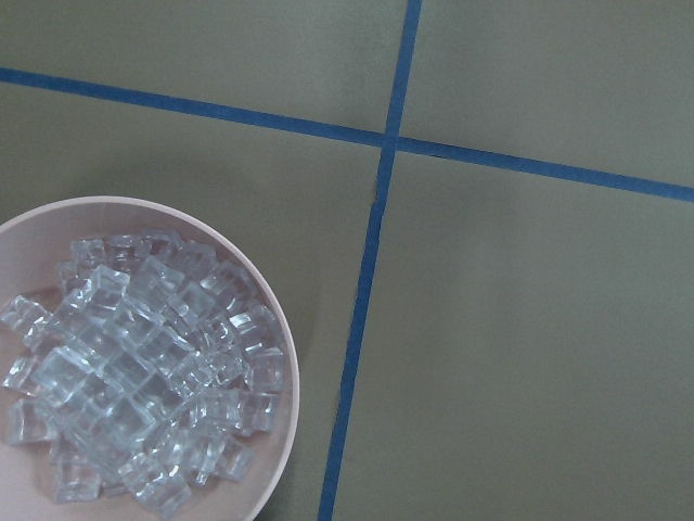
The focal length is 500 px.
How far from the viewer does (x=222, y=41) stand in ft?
1.176

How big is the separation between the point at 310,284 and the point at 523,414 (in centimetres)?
17.7

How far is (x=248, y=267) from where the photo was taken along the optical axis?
0.857 ft

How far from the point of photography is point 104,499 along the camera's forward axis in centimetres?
30.8

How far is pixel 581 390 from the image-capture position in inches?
14.09

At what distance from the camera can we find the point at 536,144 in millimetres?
360

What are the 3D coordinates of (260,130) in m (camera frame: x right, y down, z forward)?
(-0.062, -0.091, 0.358)

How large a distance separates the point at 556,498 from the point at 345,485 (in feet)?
0.495

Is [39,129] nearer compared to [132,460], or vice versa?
[132,460]

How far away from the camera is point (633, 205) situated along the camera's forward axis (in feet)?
1.182

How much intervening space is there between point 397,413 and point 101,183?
0.266 meters

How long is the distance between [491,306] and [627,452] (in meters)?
0.142

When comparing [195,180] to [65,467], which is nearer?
[65,467]

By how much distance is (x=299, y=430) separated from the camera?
0.355m

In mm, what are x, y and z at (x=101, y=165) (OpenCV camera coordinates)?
(-175, -66, 356)

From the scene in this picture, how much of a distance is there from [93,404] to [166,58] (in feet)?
0.782

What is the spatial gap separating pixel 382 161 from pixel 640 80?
19.6 centimetres

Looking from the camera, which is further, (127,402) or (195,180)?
(195,180)

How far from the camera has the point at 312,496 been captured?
0.354 meters

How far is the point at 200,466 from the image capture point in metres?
0.300

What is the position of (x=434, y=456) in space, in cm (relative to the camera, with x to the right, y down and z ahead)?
(6.1, 14.0, 35.5)
